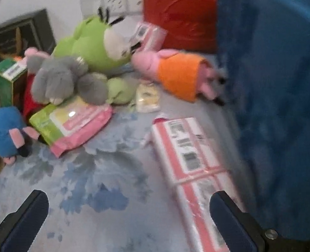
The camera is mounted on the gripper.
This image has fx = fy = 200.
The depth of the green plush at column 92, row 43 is 14.0 in.
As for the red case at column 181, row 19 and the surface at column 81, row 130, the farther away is the red case at column 181, row 19.
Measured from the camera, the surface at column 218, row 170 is 10.7 in away.
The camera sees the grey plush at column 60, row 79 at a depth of 12.1 in.
